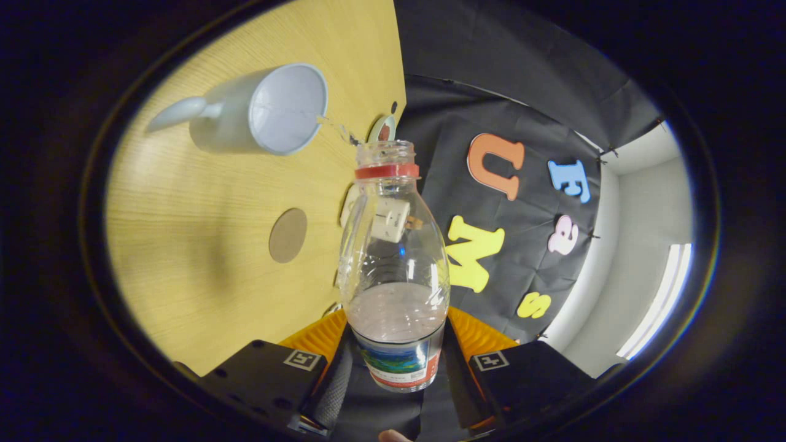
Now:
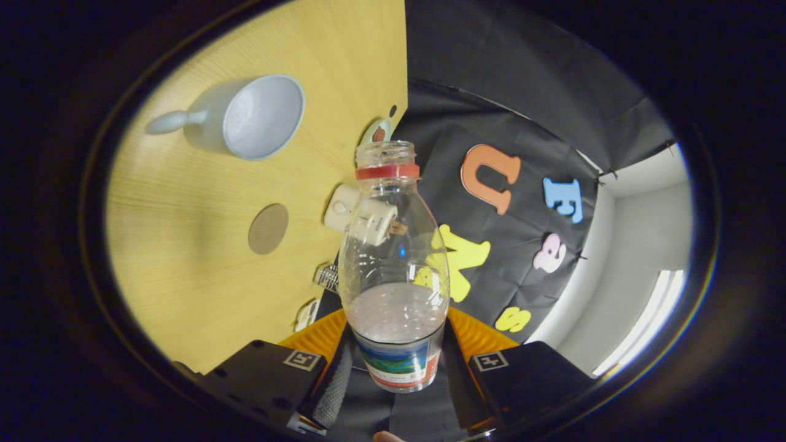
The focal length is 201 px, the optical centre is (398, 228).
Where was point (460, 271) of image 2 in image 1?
[478, 261]
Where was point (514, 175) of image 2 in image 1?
[519, 160]
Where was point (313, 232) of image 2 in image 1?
[331, 235]
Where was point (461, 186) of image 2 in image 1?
[469, 176]
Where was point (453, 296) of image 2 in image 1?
[472, 286]
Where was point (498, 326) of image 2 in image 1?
[520, 313]
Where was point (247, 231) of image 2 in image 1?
[266, 239]
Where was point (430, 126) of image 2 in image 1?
[432, 120]
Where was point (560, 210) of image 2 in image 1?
[567, 191]
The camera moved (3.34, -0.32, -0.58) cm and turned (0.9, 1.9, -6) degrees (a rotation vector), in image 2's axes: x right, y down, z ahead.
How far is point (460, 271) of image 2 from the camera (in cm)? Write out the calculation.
In image 1: (478, 261)
Lens distortion: too large to triangulate
Depth by eye: about 84.3 cm
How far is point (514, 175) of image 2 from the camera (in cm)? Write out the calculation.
In image 1: (519, 160)
Lens distortion: too large to triangulate
Depth by eye: about 81.4 cm
